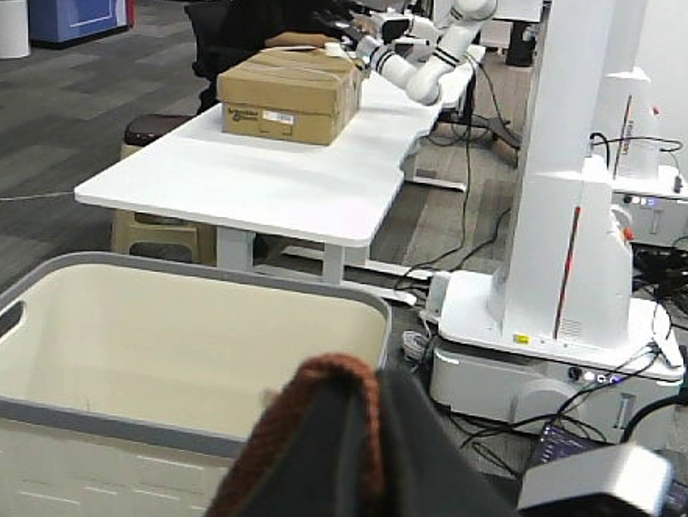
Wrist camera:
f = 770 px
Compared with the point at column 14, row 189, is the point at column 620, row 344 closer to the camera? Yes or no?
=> yes
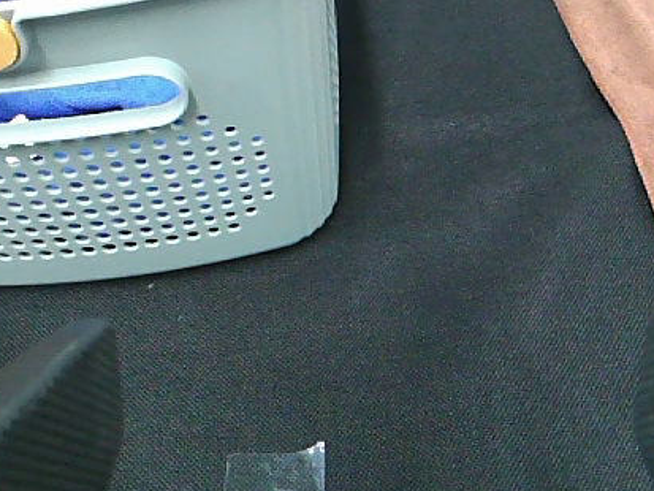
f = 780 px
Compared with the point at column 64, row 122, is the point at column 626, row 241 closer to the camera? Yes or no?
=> no
